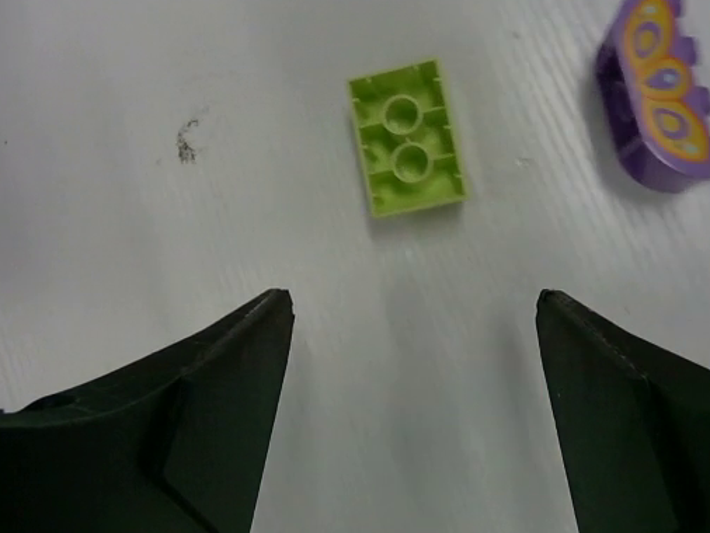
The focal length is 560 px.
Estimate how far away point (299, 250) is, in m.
0.20
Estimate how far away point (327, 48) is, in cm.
20.4
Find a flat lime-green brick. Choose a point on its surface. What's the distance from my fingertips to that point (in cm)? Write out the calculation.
Where the fingertips would meet: pixel (412, 301), depth ≈ 14.9 cm
Flat lime-green brick: pixel (406, 139), depth ≈ 17.9 cm
Forward = object depth − fingertip depth = 17.9 − 14.9 = 3.0 cm
Right of the fingertips ≈ -0.2 cm
Down from the fingertips ≈ -4.8 cm
Distance = √(forward² + right² + down²) = √(3.0² + (-0.2)² + (-4.8)²) = 5.7 cm
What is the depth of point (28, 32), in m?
0.22
